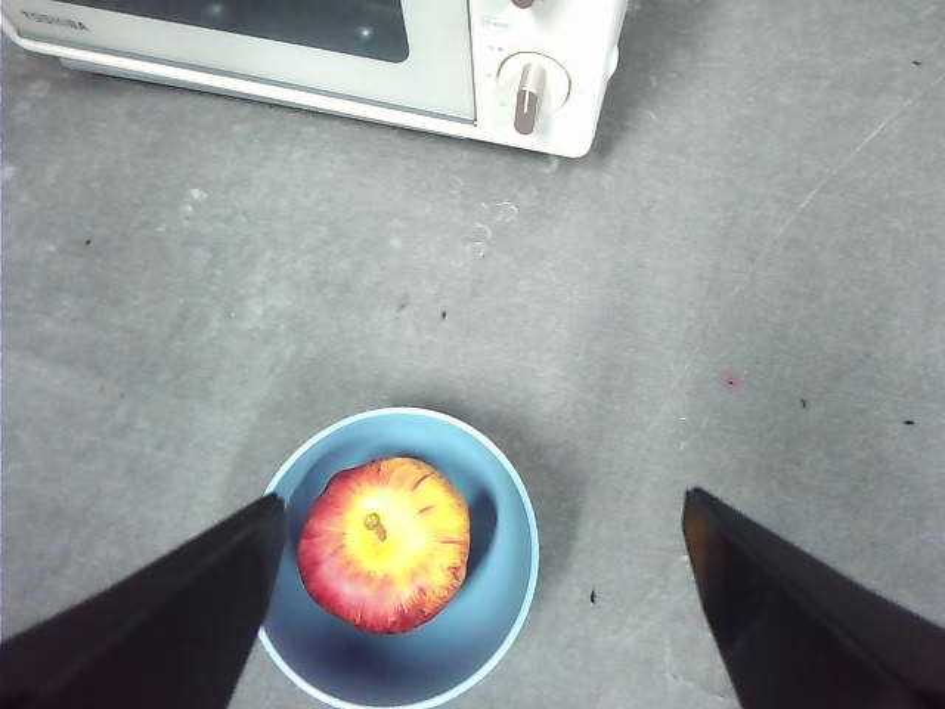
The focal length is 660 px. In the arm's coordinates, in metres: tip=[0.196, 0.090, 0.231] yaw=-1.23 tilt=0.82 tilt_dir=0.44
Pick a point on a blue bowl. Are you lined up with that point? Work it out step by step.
Blue bowl: at (510, 584)
Spot straight below the gripper: (521, 596)
Gap right in the picture ≈ -0.005 m
Gap up in the picture ≈ 0.006 m
Picture right, in the arm's axes = (cos(yaw), sin(yaw)) = (cos(-1.23), sin(-1.23)) = (0.334, -0.942)
Picture up, in the arm's axes = (-sin(yaw), cos(yaw)) = (0.942, 0.334)
Move = gap right × picture right + gap up × picture up = -0.005 × (0.334, -0.942) + 0.006 × (0.942, 0.334) = (0.004, 0.007) m
New position = tip + move = (0.196, 0.090) + (0.004, 0.007) = (0.200, 0.097) m
Length of the move = √(0.004² + 0.007²) = 0.008 m
Lined up (within 0.02 m)? 0.008 < 0.02, so yes
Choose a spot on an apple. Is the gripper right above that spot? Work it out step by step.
Apple: at (386, 542)
Spot straight below the gripper: (521, 596)
Gap right in the picture ≈ -0.053 m
Gap up in the picture ≈ 0.019 m
Picture right, in the arm's axes = (cos(yaw), sin(yaw)) = (cos(-1.23), sin(-1.23)) = (0.334, -0.942)
Picture up, in the arm's axes = (-sin(yaw), cos(yaw)) = (0.942, 0.334)
Move = gap right × picture right + gap up × picture up = -0.053 × (0.334, -0.942) + 0.019 × (0.942, 0.334) = (0.000, 0.056) m
New position = tip + move = (0.196, 0.090) + (0.000, 0.056) = (0.196, 0.146) m
Length of the move = √(0.000² + 0.056²) = 0.056 m
Lined up (within 0.02 m)? 0.056 ≥ 0.02, so no
